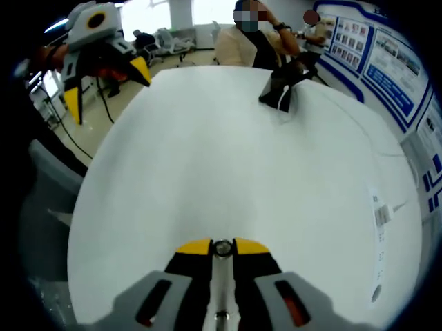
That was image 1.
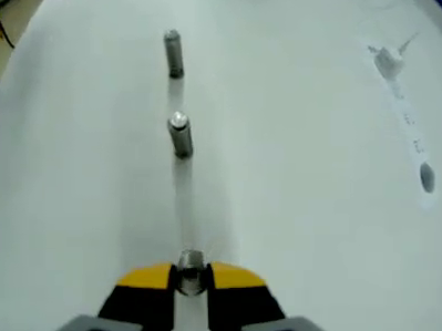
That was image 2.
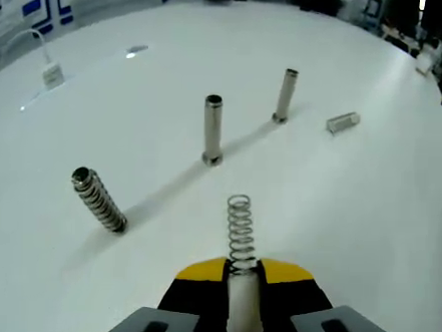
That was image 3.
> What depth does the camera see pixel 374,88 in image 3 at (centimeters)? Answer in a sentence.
From where the picture was taken, pixel 374,88 in image 3 is about 31.6 cm away.
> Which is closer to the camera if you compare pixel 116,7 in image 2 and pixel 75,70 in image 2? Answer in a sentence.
Looking at pixel 116,7 in image 2 and pixel 75,70 in image 2, what sits nearer the lens is pixel 75,70 in image 2.
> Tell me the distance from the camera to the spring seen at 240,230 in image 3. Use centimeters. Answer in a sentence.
The range from the camera to the spring seen at 240,230 in image 3 is 13.8 cm.
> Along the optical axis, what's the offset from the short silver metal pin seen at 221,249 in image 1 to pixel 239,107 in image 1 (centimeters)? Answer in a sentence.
Subtracting the depth of the short silver metal pin seen at 221,249 in image 1 from that of pixel 239,107 in image 1 gives 17.6 cm.
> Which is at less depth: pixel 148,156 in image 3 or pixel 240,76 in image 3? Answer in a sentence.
When pixel 148,156 in image 3 and pixel 240,76 in image 3 are compared by distance to the camera, the closer is pixel 148,156 in image 3.
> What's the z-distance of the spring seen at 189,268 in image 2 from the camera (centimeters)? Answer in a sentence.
The spring seen at 189,268 in image 2 lies at roughly 11.3 cm from the camera.
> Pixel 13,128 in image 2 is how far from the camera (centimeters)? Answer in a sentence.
Pixel 13,128 in image 2 has a depth from the camera of 19.3 cm.
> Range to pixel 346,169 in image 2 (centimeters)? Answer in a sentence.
Pixel 346,169 in image 2 has a depth from the camera of 21.3 cm.
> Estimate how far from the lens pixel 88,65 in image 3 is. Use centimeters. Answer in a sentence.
The depth of pixel 88,65 in image 3 is 30.6 cm.
